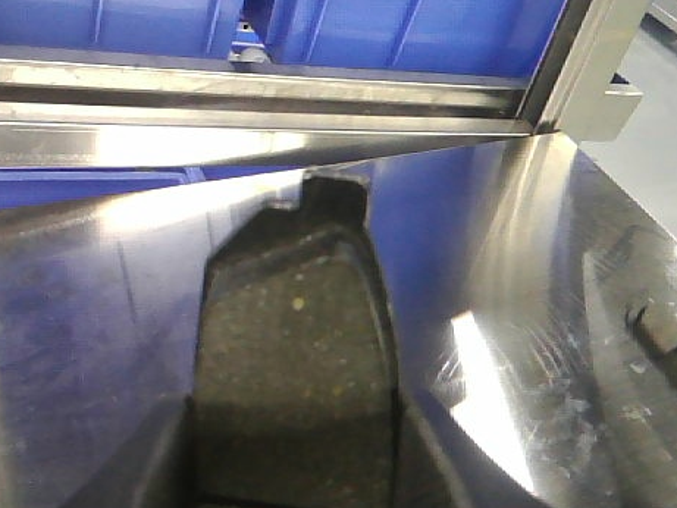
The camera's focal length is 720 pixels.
If I drew a straight line from the spot at pixel (353, 392) to the spot at pixel (22, 354), how long would it be (metres)? Format: JSON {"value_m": 0.401}
Identify the one closer to the camera: the spot at pixel (334, 382) or the spot at pixel (22, 354). Format: JSON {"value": "spot at pixel (334, 382)"}
Is the spot at pixel (429, 325) more distant from the camera than 0.2m? Format: JSON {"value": true}
Estimate the camera's range to the spot at pixel (483, 491). Measure in metres. Format: JSON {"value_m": 0.085}
What's the z-distance of the spot at pixel (353, 392) from the camera (metres)? Format: JSON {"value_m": 0.110}
Work out how far the spot at pixel (181, 336) is from the camera's viewpoint. Measure in metres. Format: JSON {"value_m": 0.485}
Say the depth of the spot at pixel (110, 78). Measure in metres. Format: JSON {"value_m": 0.582}
